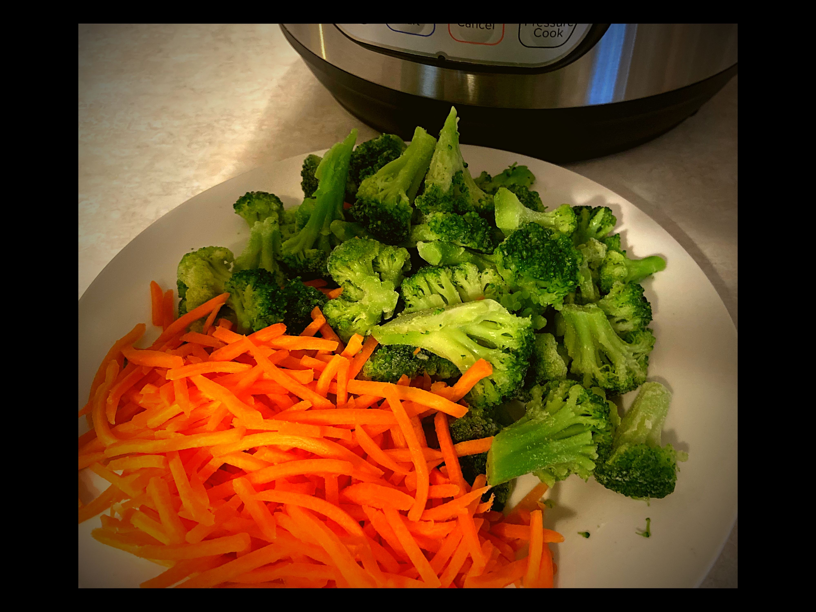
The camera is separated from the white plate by 0.294 metres.
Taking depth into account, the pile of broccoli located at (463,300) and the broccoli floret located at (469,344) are 0.021 metres apart.
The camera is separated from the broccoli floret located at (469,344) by 0.309 metres.
